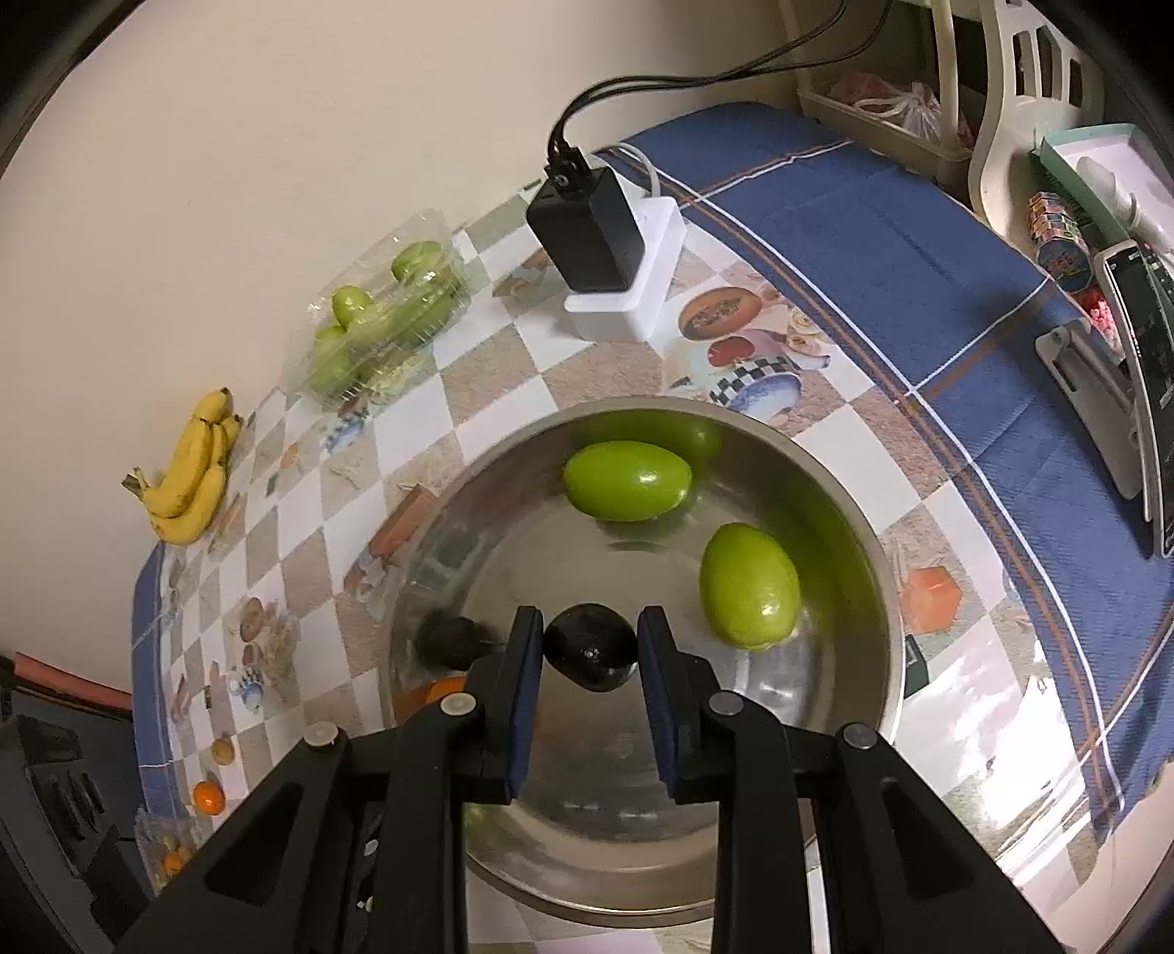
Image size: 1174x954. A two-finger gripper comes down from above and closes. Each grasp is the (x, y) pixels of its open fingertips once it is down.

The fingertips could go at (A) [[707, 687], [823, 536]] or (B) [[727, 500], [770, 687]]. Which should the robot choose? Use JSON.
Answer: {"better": "B", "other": "blocked"}

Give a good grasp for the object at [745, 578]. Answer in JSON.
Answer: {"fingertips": [[680, 601], [819, 577]]}

